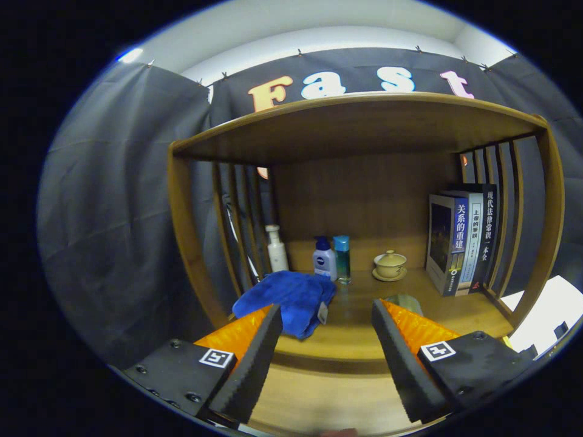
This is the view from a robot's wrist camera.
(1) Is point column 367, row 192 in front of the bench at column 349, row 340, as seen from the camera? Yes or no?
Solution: No.
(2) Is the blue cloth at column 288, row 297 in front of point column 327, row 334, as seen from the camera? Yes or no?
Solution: No.
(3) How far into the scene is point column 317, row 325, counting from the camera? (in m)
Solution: 0.323 meters.
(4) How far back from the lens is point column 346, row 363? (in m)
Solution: 0.213 meters.
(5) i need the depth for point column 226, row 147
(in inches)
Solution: 12.2 inches.
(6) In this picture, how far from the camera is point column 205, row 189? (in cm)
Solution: 107.9 centimeters.
